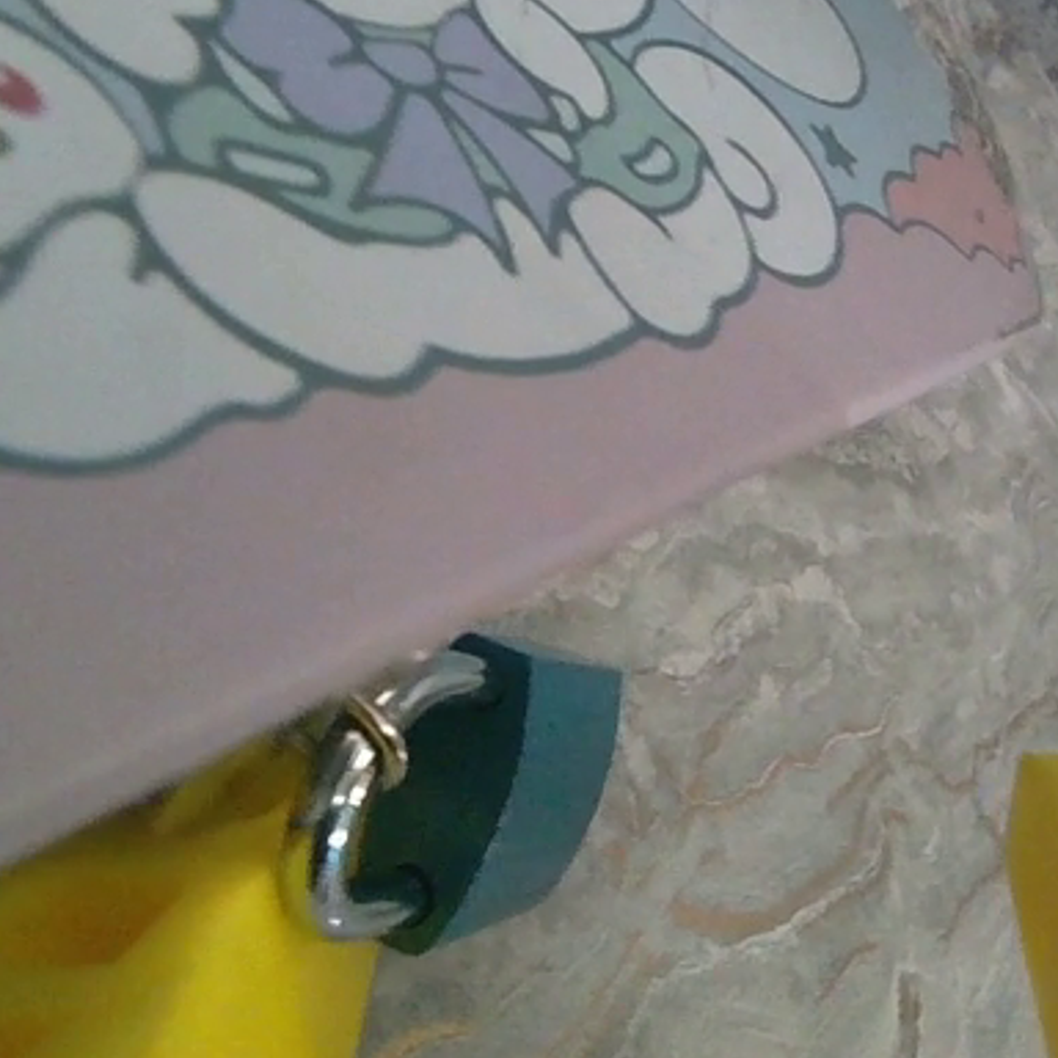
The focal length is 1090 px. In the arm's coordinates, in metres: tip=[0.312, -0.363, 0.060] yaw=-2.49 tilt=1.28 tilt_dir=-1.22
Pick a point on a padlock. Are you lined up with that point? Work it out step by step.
Padlock: pixel (464, 789)
Spot straight below the gripper: (422, 915)
Error right in the image ≈ -0.019 m, ignoring height (the point only appears right of the landing spot because of the viewpoint)
Error up in the image ≈ 0.000 m
Image right, in the arm's axes = (cos(yaw), sin(yaw)) = (cos(-2.49), sin(-2.49)) = (-0.795, -0.606)
Image up, in the arm's axes = (-sin(yaw), cos(yaw)) = (0.606, -0.795)
Move = error right × image right + error up × image up = -0.019 × (-0.795, -0.606) + 0.000 × (0.606, -0.795) = (0.015, 0.012) m
New position = tip + move = (0.312, -0.363) + (0.015, 0.012) = (0.327, -0.351) m
Distance to move = √(0.015² + 0.012²) = 0.019 m
Lined up (within 0.02 m)? 0.019 < 0.02, so yes
